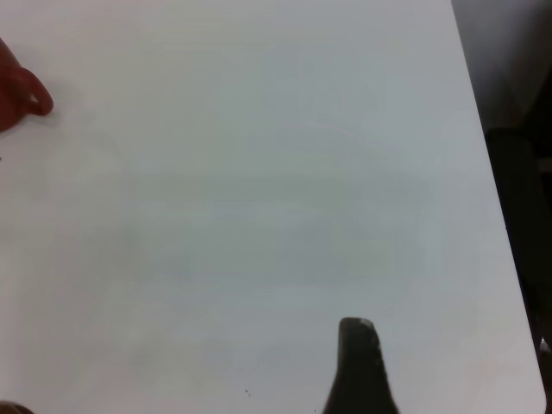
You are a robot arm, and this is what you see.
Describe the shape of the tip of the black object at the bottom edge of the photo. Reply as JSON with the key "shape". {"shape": "rounded"}
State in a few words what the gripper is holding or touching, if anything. nothing visible
The spot at pixel (346,157) or the spot at pixel (381,303), which one's closer? the spot at pixel (381,303)
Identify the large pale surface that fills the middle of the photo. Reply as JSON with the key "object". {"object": "tabletop"}
